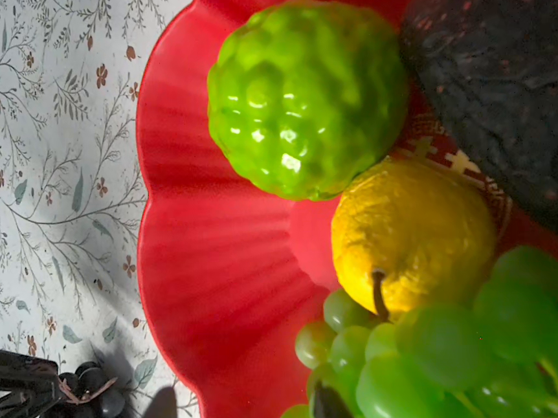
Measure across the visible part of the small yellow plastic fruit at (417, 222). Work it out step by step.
Actual span ≈ 4.5 cm
Endpoints: (386, 306), (438, 169)
Apparent span = √((438 − 386)² + (306 − 169)²) = 147 px
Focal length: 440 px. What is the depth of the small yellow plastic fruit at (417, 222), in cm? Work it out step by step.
Depth = focal length × actual span / apparent span = 440 × 4.5 / 147 = 13.5 cm
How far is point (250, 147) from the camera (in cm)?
14.7
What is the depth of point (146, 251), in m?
0.214
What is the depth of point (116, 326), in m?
0.317
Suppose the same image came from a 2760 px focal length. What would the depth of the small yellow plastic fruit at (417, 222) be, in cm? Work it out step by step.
Depth = focal length × actual span / apparent span = 2760 × 4.5 / 147 = 84.5 cm
